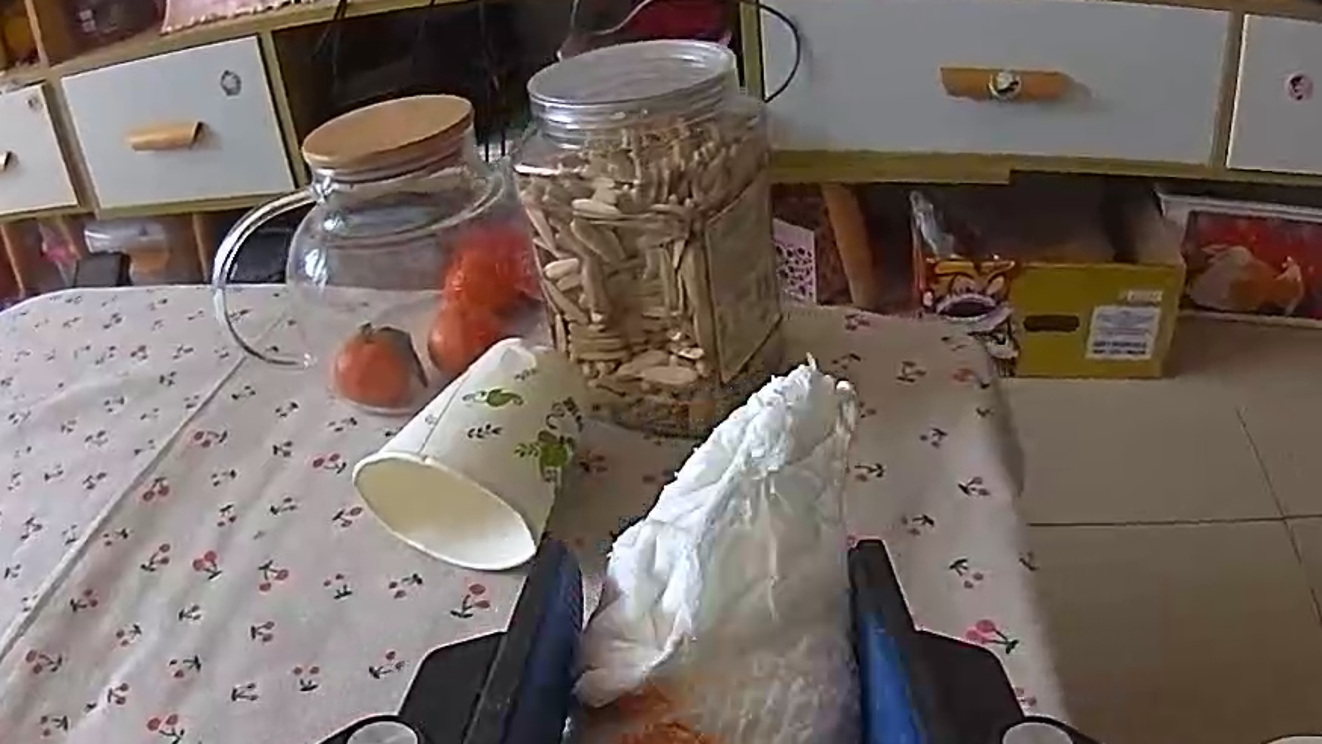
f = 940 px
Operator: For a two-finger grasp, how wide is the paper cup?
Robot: 0.092 metres
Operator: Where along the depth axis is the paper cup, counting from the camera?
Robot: 0.311 metres
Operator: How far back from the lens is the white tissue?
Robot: 0.091 metres
